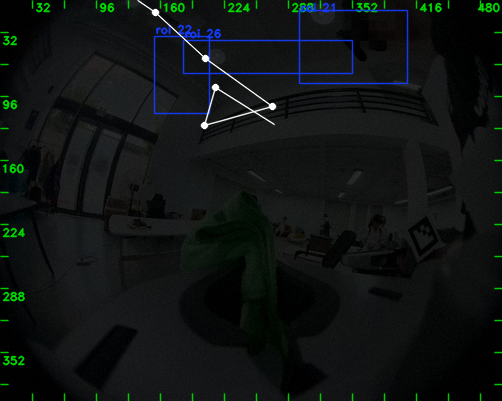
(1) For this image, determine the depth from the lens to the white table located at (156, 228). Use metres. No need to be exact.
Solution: approx. 0.8 m
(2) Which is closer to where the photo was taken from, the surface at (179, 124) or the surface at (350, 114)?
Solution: the surface at (350, 114)
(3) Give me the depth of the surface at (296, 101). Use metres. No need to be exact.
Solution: approx. 2.0 m
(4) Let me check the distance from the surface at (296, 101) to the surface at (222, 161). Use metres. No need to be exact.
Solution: approx. 3.0 m
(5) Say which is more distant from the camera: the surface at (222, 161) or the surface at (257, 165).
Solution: the surface at (222, 161)
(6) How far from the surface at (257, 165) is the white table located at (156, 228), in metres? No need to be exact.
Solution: approx. 3.2 m
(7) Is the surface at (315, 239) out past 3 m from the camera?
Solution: yes
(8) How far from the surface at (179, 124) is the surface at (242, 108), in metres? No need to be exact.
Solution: approx. 2.1 m
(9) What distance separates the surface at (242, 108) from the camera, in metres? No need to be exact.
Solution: approx. 3.0 m
